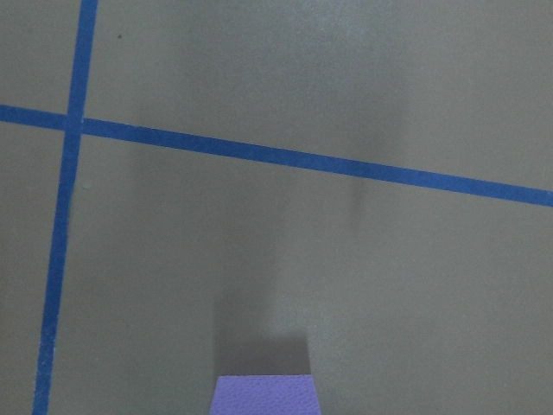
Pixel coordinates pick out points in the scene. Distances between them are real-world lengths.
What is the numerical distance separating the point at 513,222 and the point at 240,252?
7.02 inches

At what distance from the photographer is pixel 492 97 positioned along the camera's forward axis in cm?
25.2

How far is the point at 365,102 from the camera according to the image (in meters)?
0.250

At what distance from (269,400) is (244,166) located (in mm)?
140

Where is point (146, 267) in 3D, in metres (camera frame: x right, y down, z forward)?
(-0.083, 0.039, 0.253)

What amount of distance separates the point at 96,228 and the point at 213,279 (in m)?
0.080

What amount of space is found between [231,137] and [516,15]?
19.5cm

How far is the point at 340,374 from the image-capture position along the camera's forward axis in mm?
263

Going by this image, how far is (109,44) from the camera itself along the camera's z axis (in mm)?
242

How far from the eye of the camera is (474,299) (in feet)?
0.861

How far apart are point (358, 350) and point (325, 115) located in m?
0.154

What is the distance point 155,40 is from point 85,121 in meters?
0.066

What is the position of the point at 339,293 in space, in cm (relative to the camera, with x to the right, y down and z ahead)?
(4.1, 5.7, 25.9)

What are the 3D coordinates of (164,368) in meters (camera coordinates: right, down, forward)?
(-0.073, 0.106, 0.258)

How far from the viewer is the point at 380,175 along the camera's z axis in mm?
254

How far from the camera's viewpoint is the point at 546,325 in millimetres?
266

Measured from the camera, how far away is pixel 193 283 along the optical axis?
255mm

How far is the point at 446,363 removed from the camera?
0.265m
